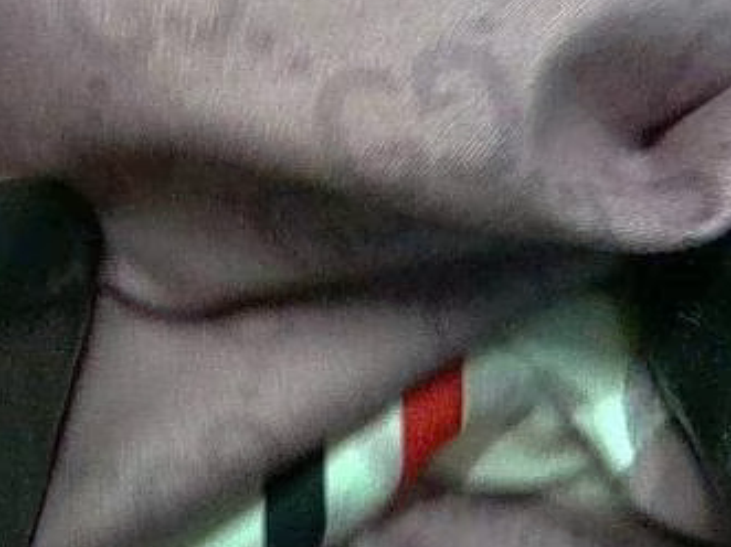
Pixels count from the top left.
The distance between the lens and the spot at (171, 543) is 86 millimetres.
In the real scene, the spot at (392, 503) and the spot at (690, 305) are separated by 36 millimetres, point to point.
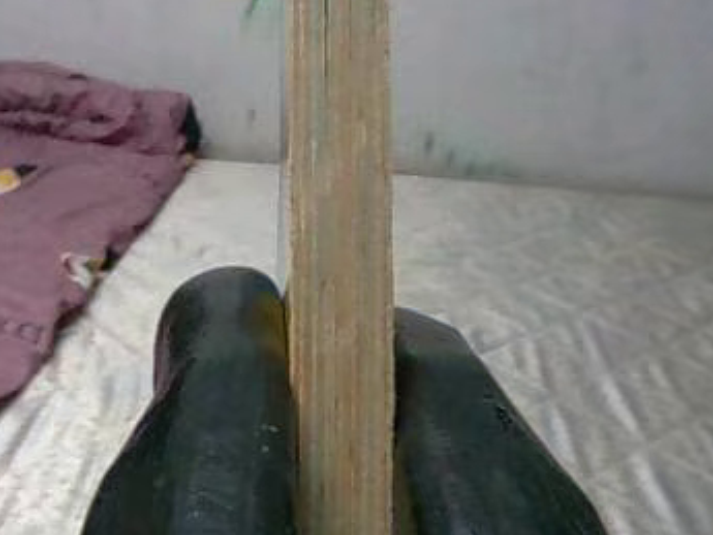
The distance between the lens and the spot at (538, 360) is 915 millimetres.
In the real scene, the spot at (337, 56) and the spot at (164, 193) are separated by 1192 millimetres, point to point.
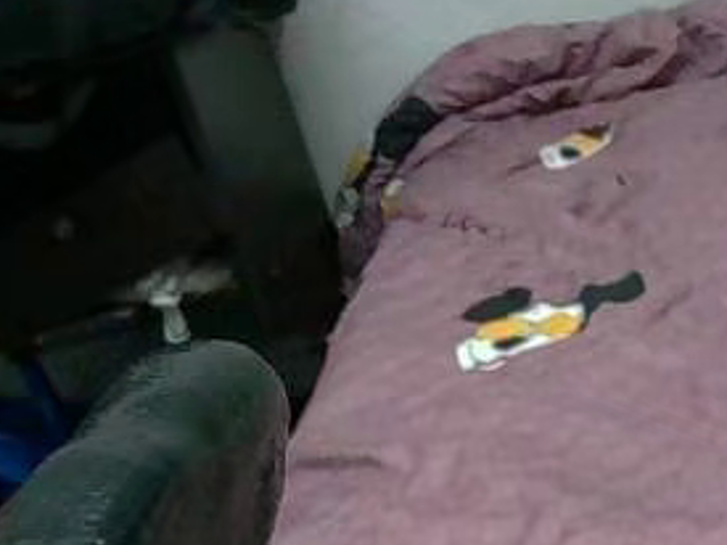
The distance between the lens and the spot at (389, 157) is 1375 millimetres.
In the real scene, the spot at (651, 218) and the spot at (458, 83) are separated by 571 millimetres, point to point.
